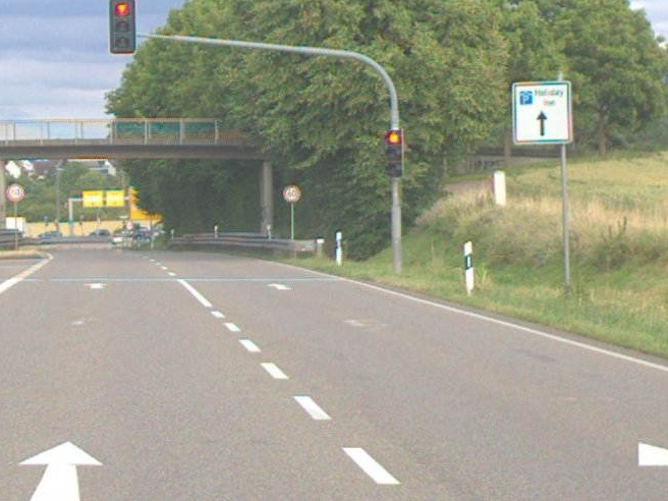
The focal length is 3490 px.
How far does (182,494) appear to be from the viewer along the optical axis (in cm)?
1808

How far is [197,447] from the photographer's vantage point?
21.5m

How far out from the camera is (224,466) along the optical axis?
2010 cm

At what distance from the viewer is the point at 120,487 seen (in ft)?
60.7

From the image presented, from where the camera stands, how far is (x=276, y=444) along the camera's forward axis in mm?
22090

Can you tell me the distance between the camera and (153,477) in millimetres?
19253

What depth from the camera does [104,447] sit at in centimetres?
2139

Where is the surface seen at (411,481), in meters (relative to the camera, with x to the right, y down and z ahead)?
(0.42, 1.25, 19.04)

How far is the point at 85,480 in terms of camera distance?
18.8m

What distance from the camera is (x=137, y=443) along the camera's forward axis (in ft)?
72.5
